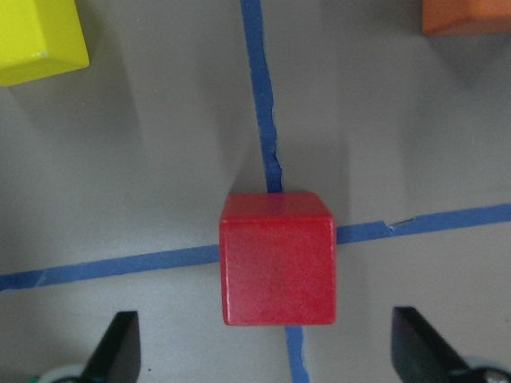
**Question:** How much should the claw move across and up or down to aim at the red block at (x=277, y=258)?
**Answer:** right: 0.8 centimetres, then up: 1.8 centimetres

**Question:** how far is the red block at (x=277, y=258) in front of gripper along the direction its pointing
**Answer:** 1.7 centimetres

